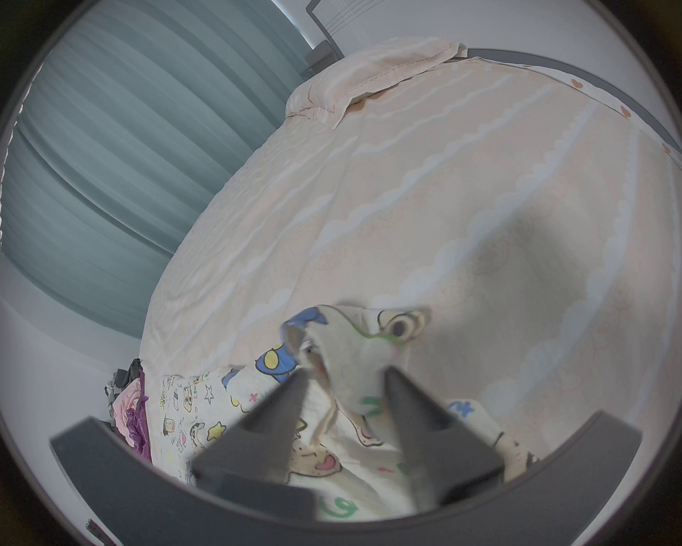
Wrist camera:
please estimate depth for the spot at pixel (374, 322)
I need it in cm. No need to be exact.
about 9 cm
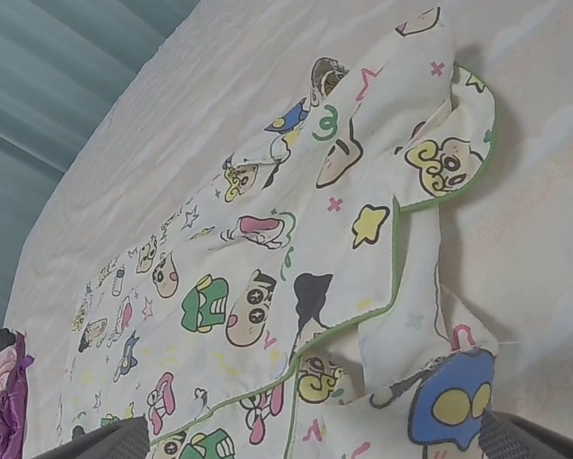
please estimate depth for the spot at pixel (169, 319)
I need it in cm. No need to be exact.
about 29 cm
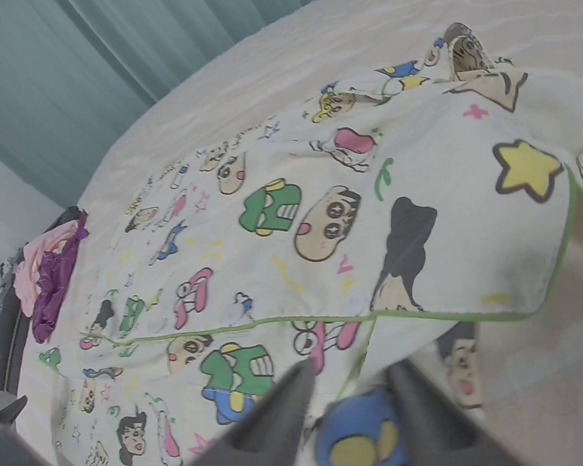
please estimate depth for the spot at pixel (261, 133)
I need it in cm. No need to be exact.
about 26 cm
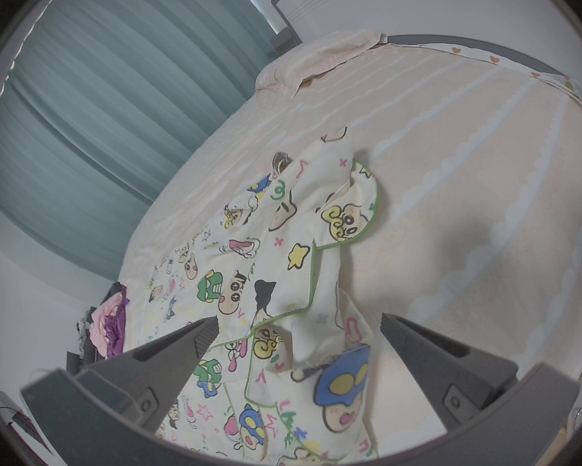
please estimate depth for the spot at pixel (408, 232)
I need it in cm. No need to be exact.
about 13 cm
